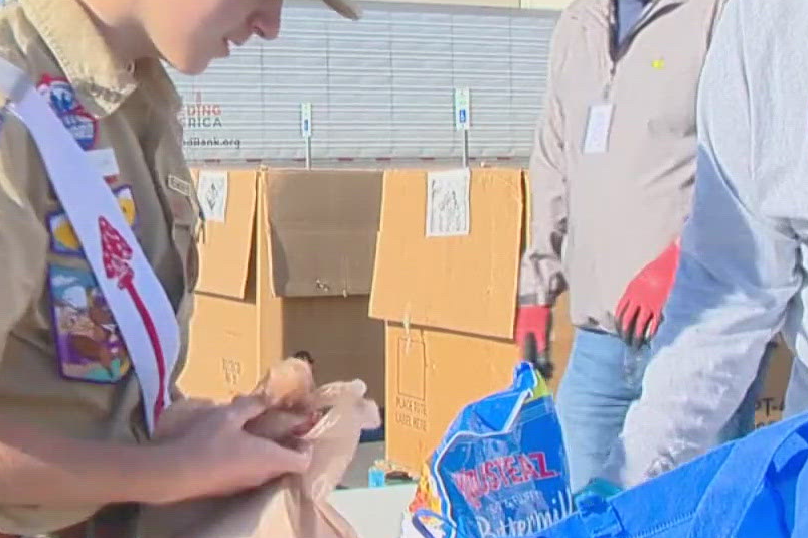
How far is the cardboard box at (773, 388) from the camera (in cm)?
494.9
